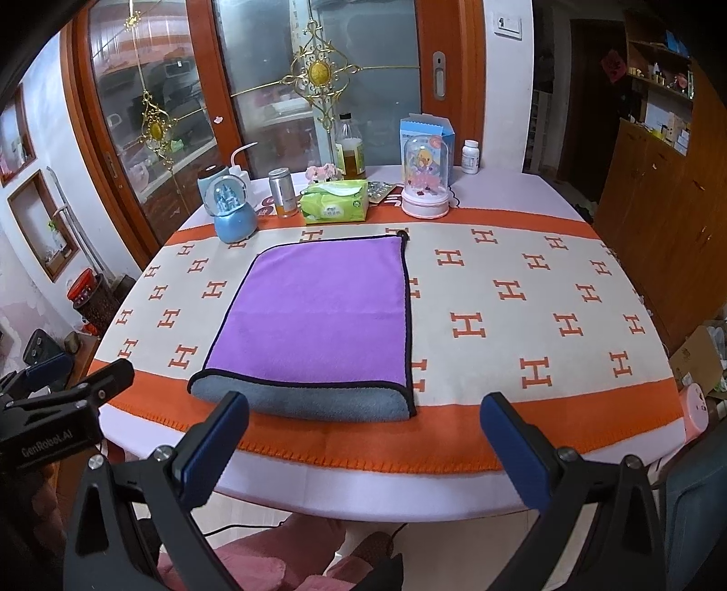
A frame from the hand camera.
point-to-point distance the surface at <360, 441>–the surface at <410, 329> (centimeters) = 16
point-to-point distance the surface at <406, 274>–the surface at <271, 232> (centimeters) = 33
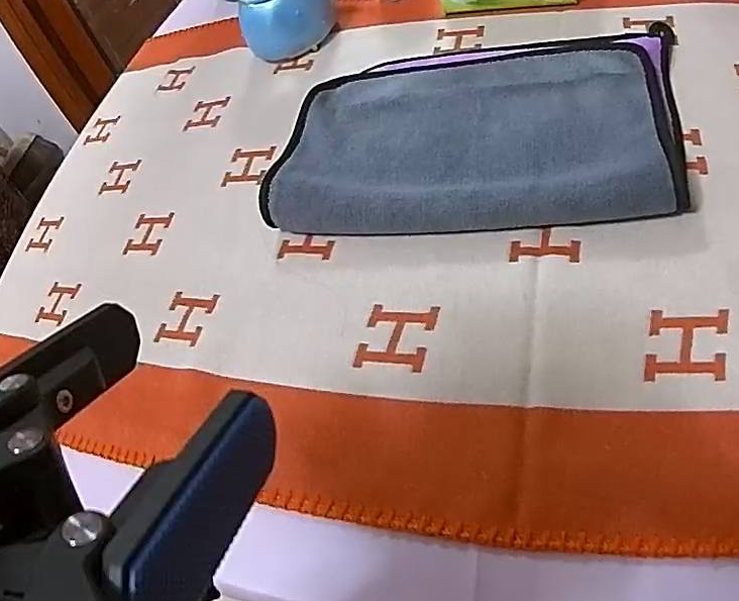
point-to-point distance the surface at <712, 225>–the surface at <11, 142> (centimeters) = 188
point-to-point distance the surface at <510, 30>–the surface at <546, 247> (centimeters) = 25
